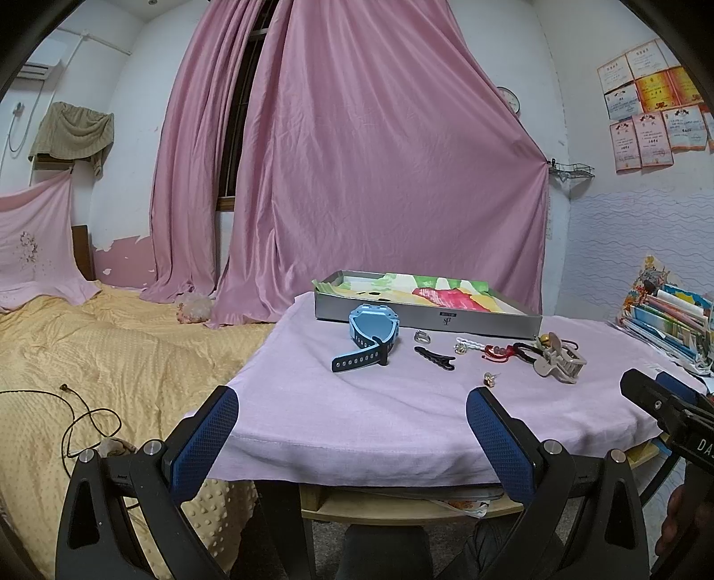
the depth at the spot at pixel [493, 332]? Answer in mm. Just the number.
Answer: 348
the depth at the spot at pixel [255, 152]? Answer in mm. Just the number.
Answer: 1041
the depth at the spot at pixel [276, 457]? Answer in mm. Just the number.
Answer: 154
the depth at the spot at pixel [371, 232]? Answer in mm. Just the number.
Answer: 1153
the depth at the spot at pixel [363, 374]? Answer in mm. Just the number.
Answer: 240
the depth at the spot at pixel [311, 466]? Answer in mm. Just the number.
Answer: 155
